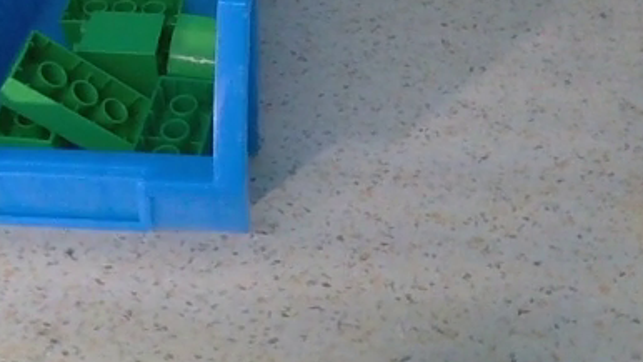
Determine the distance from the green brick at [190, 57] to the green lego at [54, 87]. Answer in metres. roughly 0.069 metres
